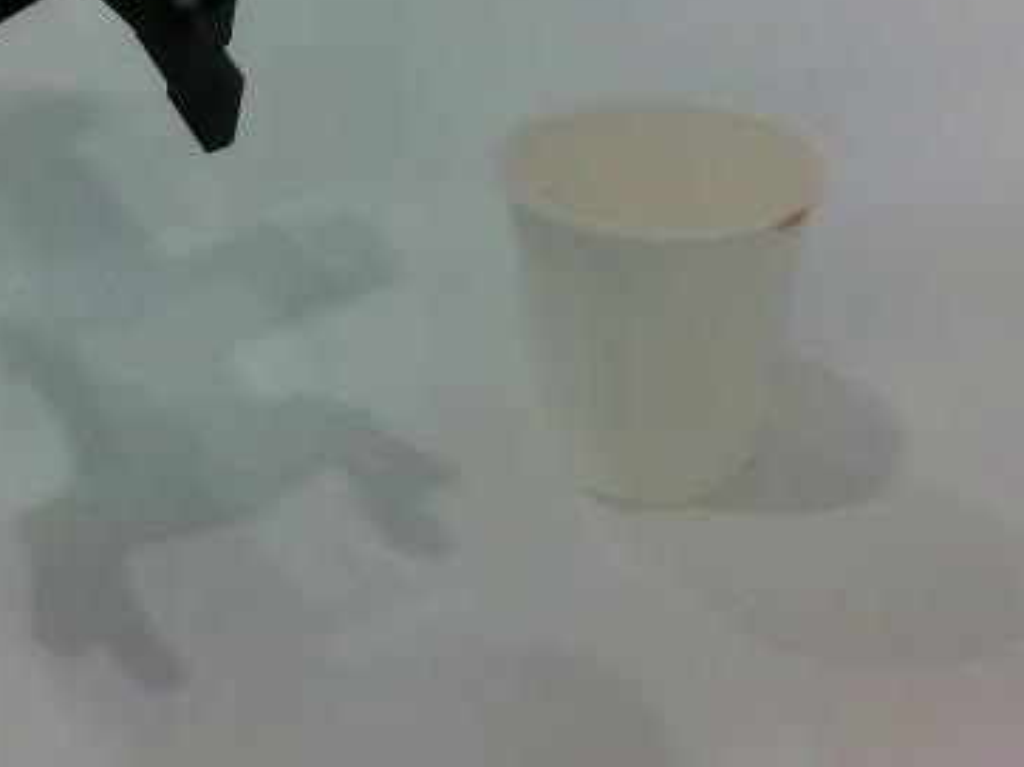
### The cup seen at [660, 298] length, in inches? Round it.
4

